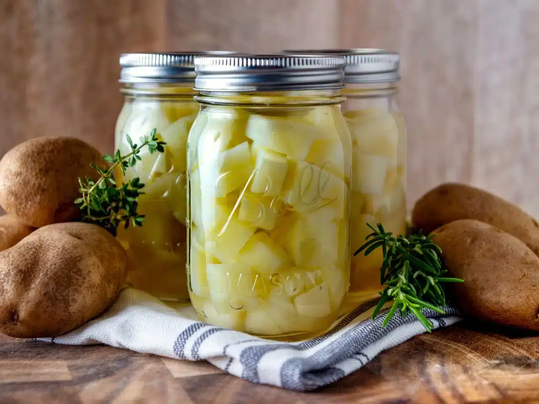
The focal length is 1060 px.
> Relative to the camera, is the glass mason jar at x=269, y=193 nearer than point x=100, y=107? Write 1 for yes and 0 for no.
1
> distance camera the gray striped towel at x=247, y=349
Answer in a sentence.
It's about 47.9 cm away.
> I want to know how far the fresh rosemary sprig at x=409, y=273 is from the camera. Tell me briefly.
53.8 cm from the camera.
> Estimate how far from the lens the silver metal jar lid at x=268, y=72 is. Tell me briefly.
About 48.8 cm from the camera.
